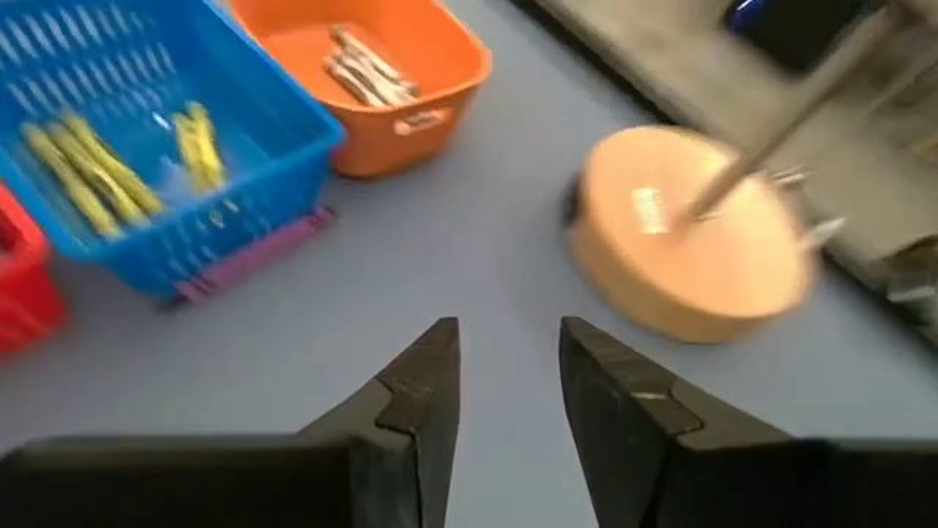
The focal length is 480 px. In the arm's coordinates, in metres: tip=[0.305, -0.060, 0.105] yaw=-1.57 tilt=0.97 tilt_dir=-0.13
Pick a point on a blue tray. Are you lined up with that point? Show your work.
Blue tray: pixel (115, 59)
Where the gripper would land if lowered straight down: (441, 458)
Gap right in the picture ≈ -0.186 m
Gap up in the picture ≈ 0.184 m
Picture right, in the arm's axes = (cos(yaw), sin(yaw)) = (cos(-1.57), sin(-1.57)) = (0.001, -1.000)
Picture up, in the arm's axes = (-sin(yaw), cos(yaw)) = (1.000, 0.001)
Move = gap right × picture right + gap up × picture up = -0.186 × (0.001, -1.000) + 0.184 × (1.000, 0.001) = (0.184, 0.186) m
Target = tip + move = (0.305, -0.060) + (0.184, 0.186) = (0.489, 0.126) m
Distance to move = √(0.184² + 0.186²) = 0.262 m
Lined up (within 0.02 m)? 0.262 ≥ 0.02, so no
